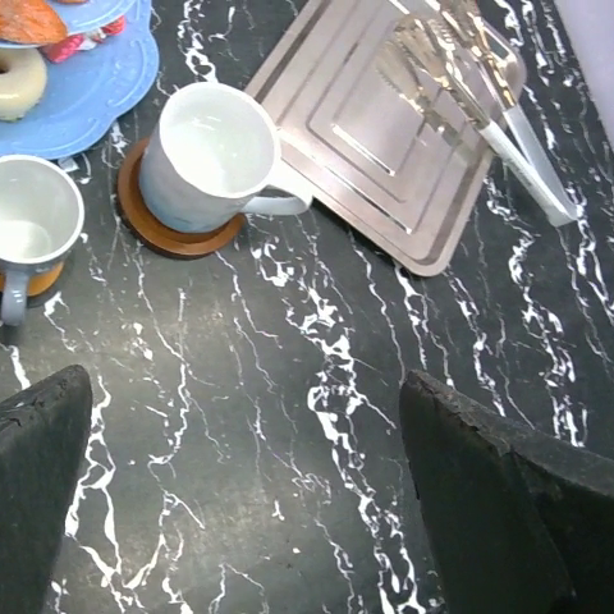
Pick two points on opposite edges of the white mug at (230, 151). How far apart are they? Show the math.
Real size ≈ 10.1 cm
Edge pixels: (141, 169), (279, 142)
Apparent size = √((279 - 141)² + (169 - 142)²) = 141 px
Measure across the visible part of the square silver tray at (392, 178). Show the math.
Real size ≈ 25.9 cm
Edge pixels: (286, 31), (481, 183)
Apparent size = √((481 - 286)² + (183 - 31)²) = 247 px
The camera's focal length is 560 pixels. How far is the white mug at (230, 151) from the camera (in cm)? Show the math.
Depth = focal length × real size / apparent size = 560 × 10.1 / 141 = 40.1 cm
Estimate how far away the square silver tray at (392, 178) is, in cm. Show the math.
Depth = focal length × real size / apparent size = 560 × 25.9 / 247 = 58.7 cm
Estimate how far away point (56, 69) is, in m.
0.445
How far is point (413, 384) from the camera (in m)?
0.137
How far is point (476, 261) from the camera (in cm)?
58.1
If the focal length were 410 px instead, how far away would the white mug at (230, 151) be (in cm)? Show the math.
Depth = focal length × real size / apparent size = 410 × 10.1 / 141 = 29.4 cm
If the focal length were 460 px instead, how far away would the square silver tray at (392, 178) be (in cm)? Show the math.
Depth = focal length × real size / apparent size = 460 × 25.9 / 247 = 48.2 cm
